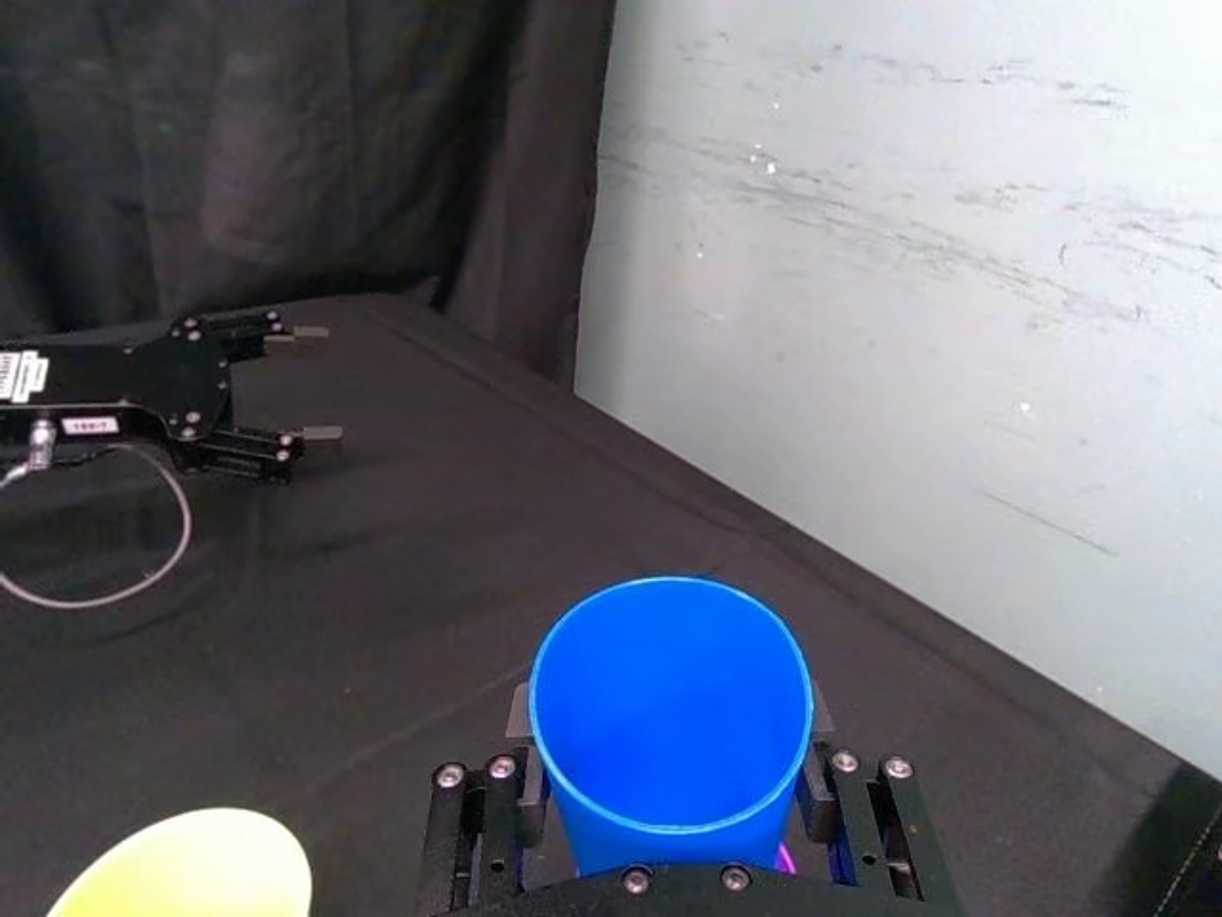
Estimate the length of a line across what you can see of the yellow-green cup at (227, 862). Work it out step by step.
Physical size ≈ 5.5 cm
Edges: (94, 862), (306, 862)
Size in the image = 306 - 94 = 212 px
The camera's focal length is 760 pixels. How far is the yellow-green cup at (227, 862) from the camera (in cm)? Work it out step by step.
Depth = focal length · physical size / size in the image = 760 · 5.5 / 212 = 19.7 cm
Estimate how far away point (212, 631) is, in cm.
39.0
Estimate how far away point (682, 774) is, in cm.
19.2
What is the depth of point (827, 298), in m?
0.752
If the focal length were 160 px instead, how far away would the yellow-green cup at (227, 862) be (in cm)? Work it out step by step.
Depth = focal length · physical size / size in the image = 160 · 5.5 / 212 = 4.2 cm
